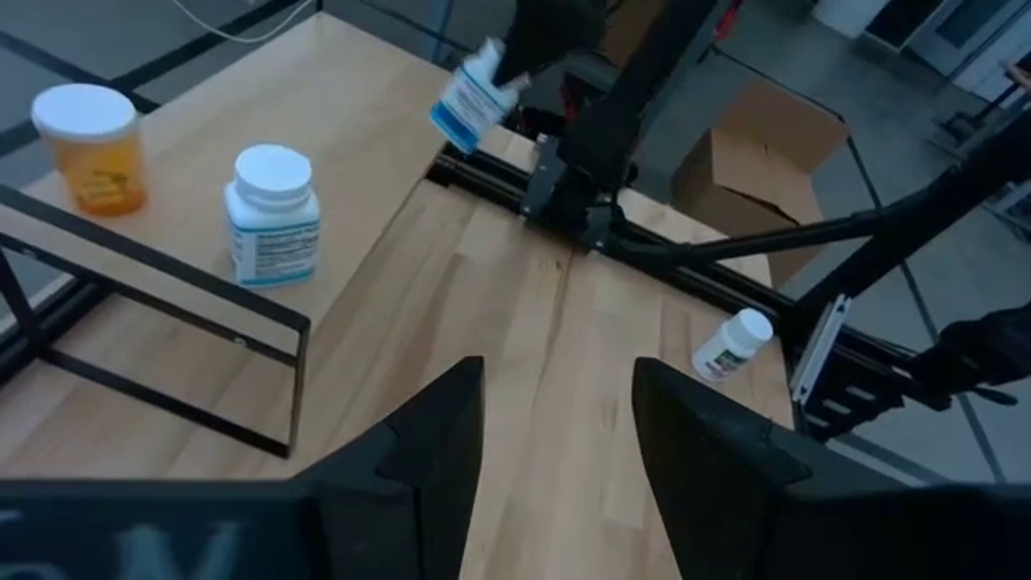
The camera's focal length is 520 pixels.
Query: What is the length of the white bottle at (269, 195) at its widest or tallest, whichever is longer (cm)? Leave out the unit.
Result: 8.9
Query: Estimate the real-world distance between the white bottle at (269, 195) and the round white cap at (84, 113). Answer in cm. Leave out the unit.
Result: 11.6
